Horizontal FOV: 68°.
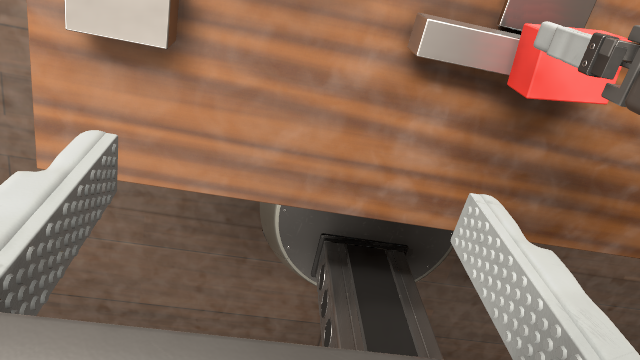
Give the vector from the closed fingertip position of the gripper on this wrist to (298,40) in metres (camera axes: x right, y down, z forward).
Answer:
(-0.015, -0.145, 0.328)

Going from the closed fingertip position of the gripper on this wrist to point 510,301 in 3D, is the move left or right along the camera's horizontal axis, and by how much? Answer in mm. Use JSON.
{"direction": "right", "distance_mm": 57}

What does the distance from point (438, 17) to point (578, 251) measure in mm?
1413

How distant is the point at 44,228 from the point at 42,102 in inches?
18.42

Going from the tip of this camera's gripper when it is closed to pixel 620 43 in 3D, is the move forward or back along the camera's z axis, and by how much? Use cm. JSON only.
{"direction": "forward", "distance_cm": 13.3}

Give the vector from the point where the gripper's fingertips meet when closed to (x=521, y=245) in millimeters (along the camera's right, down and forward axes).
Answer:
(62, 14, -23)

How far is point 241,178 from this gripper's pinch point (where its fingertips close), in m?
0.405

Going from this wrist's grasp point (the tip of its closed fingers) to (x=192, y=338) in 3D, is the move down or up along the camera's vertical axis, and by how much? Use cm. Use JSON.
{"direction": "down", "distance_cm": 1.7}

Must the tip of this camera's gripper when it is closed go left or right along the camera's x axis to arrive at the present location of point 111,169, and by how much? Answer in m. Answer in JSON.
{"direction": "left", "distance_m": 0.054}

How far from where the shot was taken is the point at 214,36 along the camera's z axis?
473mm

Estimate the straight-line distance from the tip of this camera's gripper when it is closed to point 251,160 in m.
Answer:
0.394

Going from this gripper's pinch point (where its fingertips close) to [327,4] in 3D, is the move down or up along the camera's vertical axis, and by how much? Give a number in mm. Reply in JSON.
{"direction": "up", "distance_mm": 177}

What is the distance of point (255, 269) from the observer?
1541 millimetres

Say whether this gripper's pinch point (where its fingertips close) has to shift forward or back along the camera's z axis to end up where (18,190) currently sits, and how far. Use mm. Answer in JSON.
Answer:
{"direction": "back", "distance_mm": 49}

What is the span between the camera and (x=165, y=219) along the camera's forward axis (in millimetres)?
1432

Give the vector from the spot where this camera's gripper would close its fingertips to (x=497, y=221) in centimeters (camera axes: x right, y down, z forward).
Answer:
(6.0, 0.9, -1.1)

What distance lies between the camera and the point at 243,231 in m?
1.470

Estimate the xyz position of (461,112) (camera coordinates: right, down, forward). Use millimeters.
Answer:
(158, -75, 528)

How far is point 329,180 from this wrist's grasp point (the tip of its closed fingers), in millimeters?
405

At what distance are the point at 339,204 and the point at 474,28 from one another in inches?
9.71
